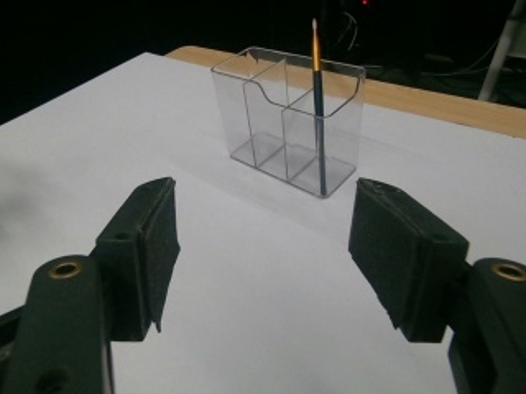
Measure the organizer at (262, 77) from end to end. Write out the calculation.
Real size ~ 13.4 cm
Edge pixels: (220, 109), (359, 135)
Size in the image = sqrt((359 - 220)**2 + (135 - 109)**2) = 141 px
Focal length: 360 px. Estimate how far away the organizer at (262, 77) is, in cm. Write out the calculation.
Distance from the camera = focal length * real size / size in the image = 360 * 13.4 / 141 = 34.2 cm
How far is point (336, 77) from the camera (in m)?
0.310
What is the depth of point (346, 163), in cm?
32.6
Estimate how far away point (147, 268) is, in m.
0.076
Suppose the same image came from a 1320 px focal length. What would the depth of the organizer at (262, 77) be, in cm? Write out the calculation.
Distance from the camera = focal length * real size / size in the image = 1320 * 13.4 / 141 = 125.4 cm
